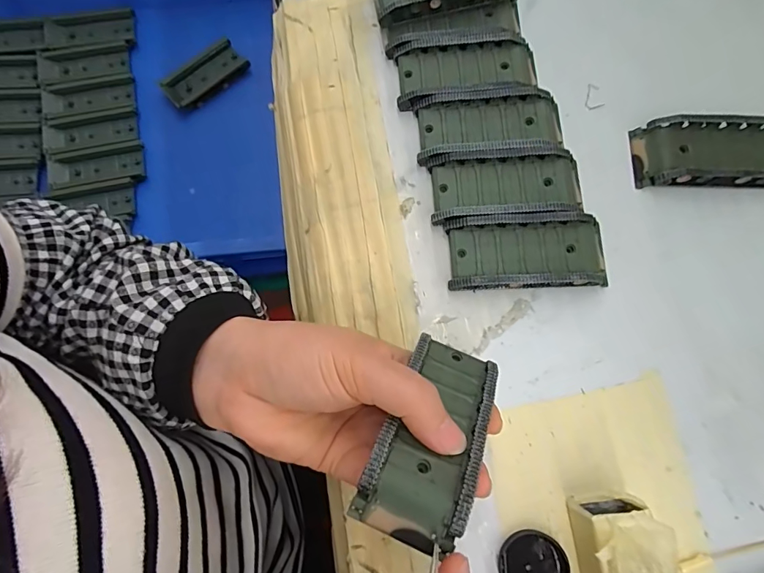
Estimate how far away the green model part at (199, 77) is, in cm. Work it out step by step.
Opposite edges: (168, 99), (238, 52)
Real span ~ 9.7 cm
Span in pixels = sqrt((238 - 168)**2 + (99 - 52)**2) = 84 px
Focal length ~ 430 px
Distance from the camera = focal length * real span / span in pixels = 430 * 9.7 / 84 = 49.7 cm
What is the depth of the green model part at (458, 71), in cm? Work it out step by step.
Opposite edges: (399, 81), (532, 55)
Real span ~ 9.3 cm
Span in pixels = sqrt((532 - 399)**2 + (81 - 55)**2) = 136 px
Distance from the camera = focal length * real span / span in pixels = 430 * 9.3 / 136 = 29.4 cm
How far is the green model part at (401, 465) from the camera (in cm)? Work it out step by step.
Opposite edges: (471, 355), (394, 539)
Real span ~ 9.0 cm
Span in pixels = sqrt((471 - 394)**2 + (539 - 355)**2) = 199 px
Distance from the camera = focal length * real span / span in pixels = 430 * 9.0 / 199 = 19.4 cm
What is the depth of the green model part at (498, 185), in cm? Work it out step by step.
Opposite edges: (433, 194), (578, 180)
Real span ~ 9.3 cm
Span in pixels = sqrt((578 - 433)**2 + (194 - 180)**2) = 146 px
Distance from the camera = focal length * real span / span in pixels = 430 * 9.3 / 146 = 27.4 cm
